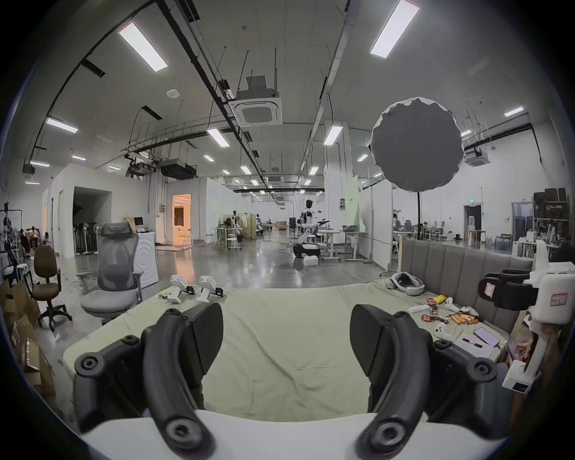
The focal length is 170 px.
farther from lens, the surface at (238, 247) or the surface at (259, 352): the surface at (238, 247)
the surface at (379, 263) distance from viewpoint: 10 feet
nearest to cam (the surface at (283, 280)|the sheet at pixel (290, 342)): the sheet at pixel (290, 342)
